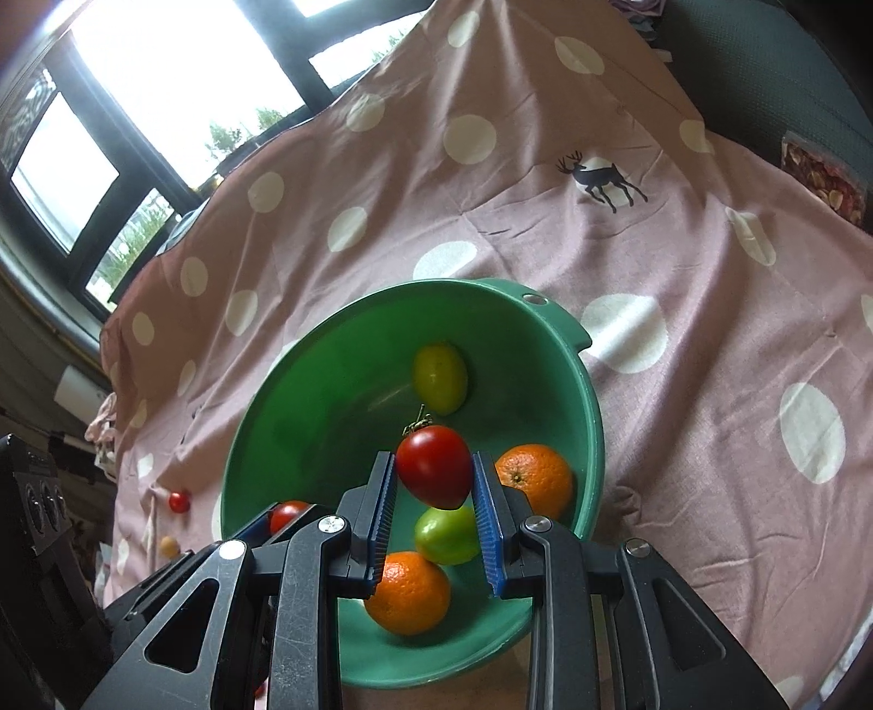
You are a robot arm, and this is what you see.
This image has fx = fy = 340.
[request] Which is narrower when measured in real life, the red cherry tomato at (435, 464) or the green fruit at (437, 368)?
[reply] red cherry tomato
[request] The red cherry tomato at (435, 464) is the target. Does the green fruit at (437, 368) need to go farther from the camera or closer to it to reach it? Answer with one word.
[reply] closer
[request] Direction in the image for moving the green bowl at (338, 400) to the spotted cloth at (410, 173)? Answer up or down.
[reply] up
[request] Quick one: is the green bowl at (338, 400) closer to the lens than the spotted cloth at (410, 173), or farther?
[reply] closer
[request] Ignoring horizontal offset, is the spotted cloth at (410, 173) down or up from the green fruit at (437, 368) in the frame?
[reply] up
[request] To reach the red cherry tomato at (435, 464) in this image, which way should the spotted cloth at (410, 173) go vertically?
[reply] down
